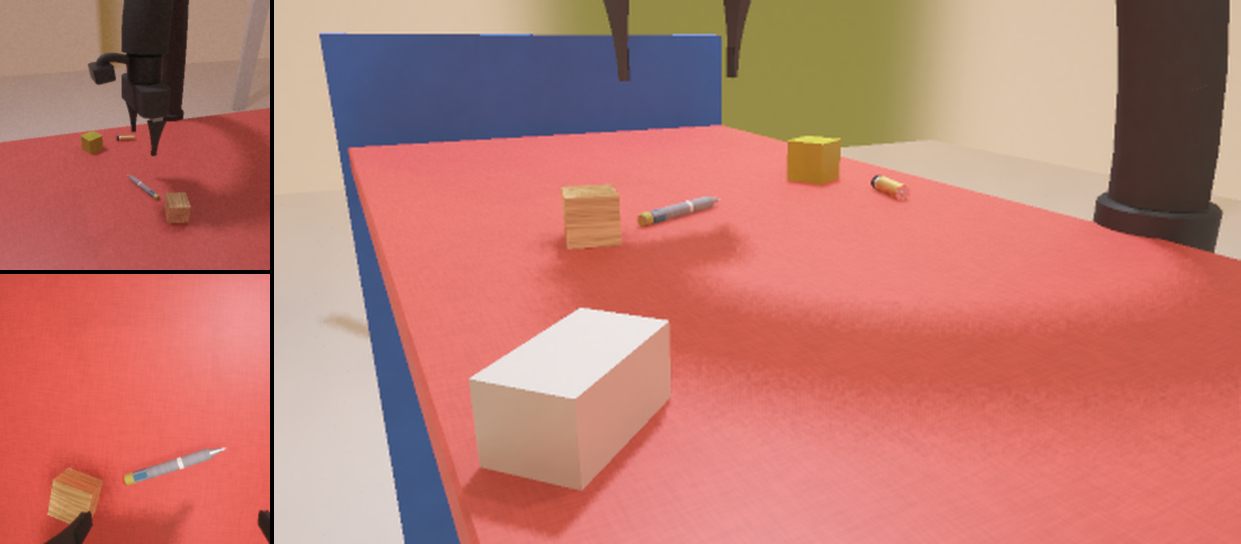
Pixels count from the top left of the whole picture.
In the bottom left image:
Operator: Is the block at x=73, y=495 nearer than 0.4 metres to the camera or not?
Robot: yep
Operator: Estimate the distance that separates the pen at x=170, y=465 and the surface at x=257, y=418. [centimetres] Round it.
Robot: 9 centimetres
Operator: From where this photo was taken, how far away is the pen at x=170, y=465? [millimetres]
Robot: 225 millimetres
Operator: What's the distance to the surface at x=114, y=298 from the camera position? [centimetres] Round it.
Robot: 23 centimetres
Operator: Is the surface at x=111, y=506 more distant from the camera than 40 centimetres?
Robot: nope
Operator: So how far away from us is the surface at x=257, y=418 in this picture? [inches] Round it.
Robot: 9 inches
